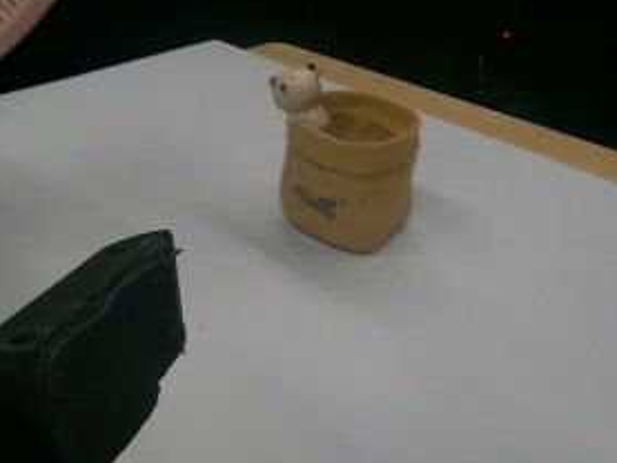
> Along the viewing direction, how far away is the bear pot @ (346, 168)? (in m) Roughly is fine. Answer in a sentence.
Seen from the camera, the bear pot @ (346, 168) lies at a depth of 0.26 meters.
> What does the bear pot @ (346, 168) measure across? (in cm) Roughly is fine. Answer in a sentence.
The bear pot @ (346, 168) is approximately 8 centimeters in width.
